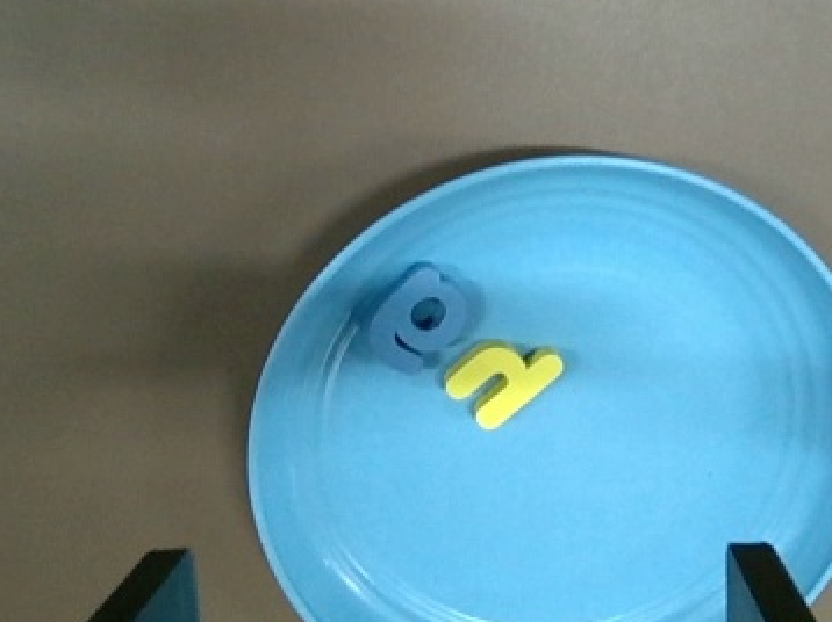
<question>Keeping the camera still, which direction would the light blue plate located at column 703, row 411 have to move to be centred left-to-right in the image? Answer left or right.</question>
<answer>Left.</answer>
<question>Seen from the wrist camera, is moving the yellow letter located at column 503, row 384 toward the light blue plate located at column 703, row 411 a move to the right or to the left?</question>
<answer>Right.</answer>
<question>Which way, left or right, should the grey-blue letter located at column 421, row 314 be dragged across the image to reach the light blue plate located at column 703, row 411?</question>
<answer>Right.</answer>
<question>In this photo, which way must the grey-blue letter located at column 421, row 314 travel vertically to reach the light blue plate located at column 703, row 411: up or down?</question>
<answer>Down.</answer>
